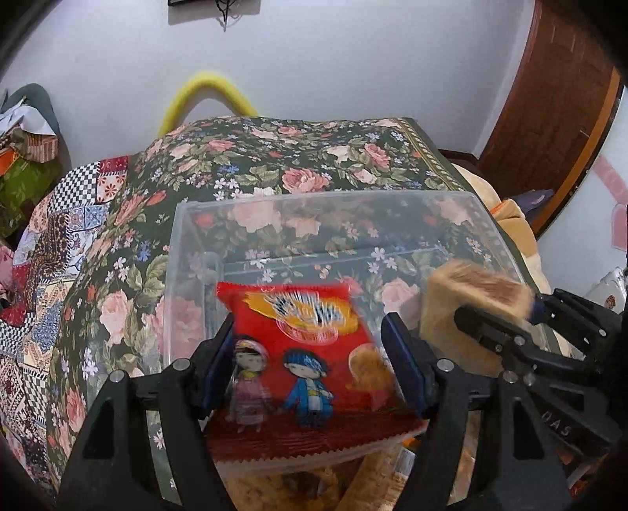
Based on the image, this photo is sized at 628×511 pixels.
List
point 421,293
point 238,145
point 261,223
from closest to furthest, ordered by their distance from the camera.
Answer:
point 261,223
point 421,293
point 238,145

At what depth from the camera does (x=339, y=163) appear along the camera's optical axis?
358 millimetres

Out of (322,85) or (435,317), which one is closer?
(435,317)

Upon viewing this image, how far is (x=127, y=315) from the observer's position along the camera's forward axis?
16.1 cm

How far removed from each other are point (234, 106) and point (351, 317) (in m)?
1.236

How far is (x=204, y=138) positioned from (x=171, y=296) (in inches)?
13.47

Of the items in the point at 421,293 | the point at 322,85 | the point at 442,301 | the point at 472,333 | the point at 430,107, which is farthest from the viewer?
the point at 430,107

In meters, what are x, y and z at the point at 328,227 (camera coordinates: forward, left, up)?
(0.189, -0.011, 0.021)

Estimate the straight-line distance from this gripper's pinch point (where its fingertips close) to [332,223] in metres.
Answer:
0.082

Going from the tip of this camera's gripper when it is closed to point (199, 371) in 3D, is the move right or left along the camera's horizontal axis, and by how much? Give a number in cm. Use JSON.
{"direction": "left", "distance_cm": 3.9}

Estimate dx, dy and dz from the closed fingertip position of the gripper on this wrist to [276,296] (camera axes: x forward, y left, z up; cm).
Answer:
(2.6, 2.5, 0.7)

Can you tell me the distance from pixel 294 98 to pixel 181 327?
1.293m

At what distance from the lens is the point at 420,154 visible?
40.0 centimetres

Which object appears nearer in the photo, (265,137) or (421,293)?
(421,293)

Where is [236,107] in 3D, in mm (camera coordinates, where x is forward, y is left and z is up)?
(1015, 398, 741)

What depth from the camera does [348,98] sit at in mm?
1156

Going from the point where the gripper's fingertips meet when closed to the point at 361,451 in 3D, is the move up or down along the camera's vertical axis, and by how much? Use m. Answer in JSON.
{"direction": "down", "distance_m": 0.052}

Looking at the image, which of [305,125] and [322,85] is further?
[322,85]

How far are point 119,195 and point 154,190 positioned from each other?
24.9cm

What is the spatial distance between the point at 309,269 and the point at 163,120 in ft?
4.061

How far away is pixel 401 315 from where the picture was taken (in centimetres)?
19.5

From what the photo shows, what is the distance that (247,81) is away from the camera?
0.924 meters

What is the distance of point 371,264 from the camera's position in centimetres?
22.5

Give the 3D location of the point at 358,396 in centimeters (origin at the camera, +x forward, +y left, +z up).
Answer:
(10.0, -2.1, -6.8)

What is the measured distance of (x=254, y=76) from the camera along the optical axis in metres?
0.913

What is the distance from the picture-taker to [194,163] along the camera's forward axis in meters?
0.282

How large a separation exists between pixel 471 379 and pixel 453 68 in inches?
71.44
